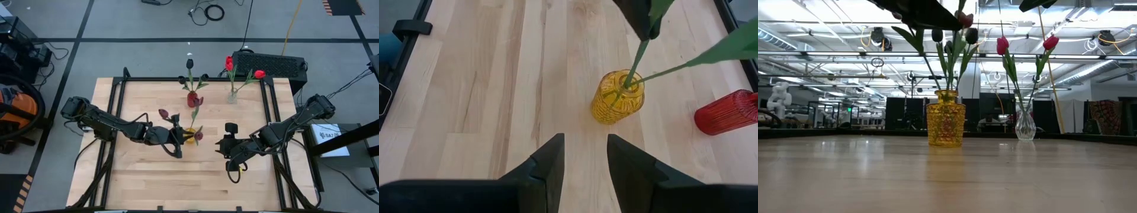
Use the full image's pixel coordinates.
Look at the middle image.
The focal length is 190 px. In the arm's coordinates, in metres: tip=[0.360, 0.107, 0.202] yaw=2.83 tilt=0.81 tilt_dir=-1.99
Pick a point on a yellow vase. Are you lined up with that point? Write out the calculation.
Yellow vase: at (617, 97)
Spot straight below the gripper: (561, 177)
Gap right in the image ≈ 0.069 m
Gap up in the image ≈ 0.096 m
Image right, in the arm's axes = (cos(yaw), sin(yaw)) = (cos(2.83), sin(2.83)) = (-0.952, 0.307)
Image up, in the arm's axes = (-sin(yaw), cos(yaw)) = (-0.307, -0.952)
Move = gap right · image right + gap up · image up = 0.069 · (-0.952, 0.307) + 0.096 · (-0.307, -0.952) = (-0.095, -0.070) m
Target = tip + move = (0.360, 0.107) + (-0.095, -0.070) = (0.265, 0.037) m
Distance to move = √((-0.095)² + (-0.070)²) = 0.118 m
Lined up (within 0.02 m)? 0.118 ≥ 0.02, so no
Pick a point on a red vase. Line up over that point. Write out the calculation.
Red vase: at (729, 111)
Spot straight below the gripper: (561, 177)
Gap right in the image ≈ 0.276 m
Gap up in the image ≈ 0.100 m
Image right, in the arm's axes = (cos(yaw), sin(yaw)) = (cos(2.83), sin(2.83)) = (-0.952, 0.307)
Image up, in the arm's axes = (-sin(yaw), cos(yaw)) = (-0.307, -0.952)
Move = gap right · image right + gap up · image up = 0.276 · (-0.952, 0.307) + 0.100 · (-0.307, -0.952) = (-0.293, -0.010) m
Target = tip + move = (0.360, 0.107) + (-0.293, -0.010) = (0.067, 0.097) m
Distance to move = √((-0.293)² + (-0.010)²) = 0.293 m
Lined up to begin with (within 0.02 m)? 0.293 ≥ 0.02, so no
